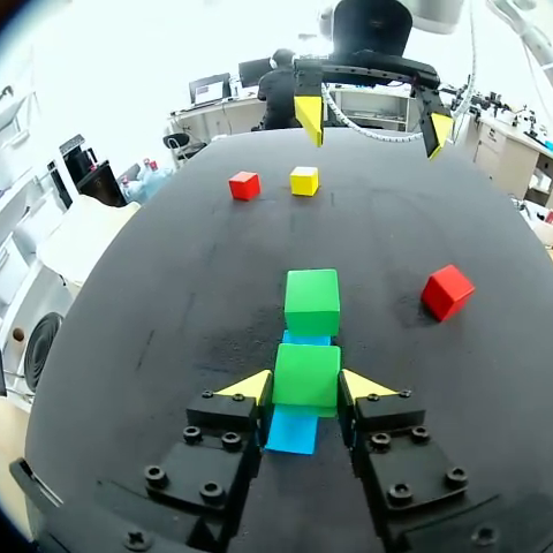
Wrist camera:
Let's figure out how wide the green cube at (312,294) is. Report lengths in inches. Just the number. -> 1.2
Can you tell how far the red cube at (448,290) is from the camera, in inches? Just the number. -> 6.5
How far are the red cube at (448,290) and the green cube at (312,294) from each other, in inches? Just the number. -> 4.4
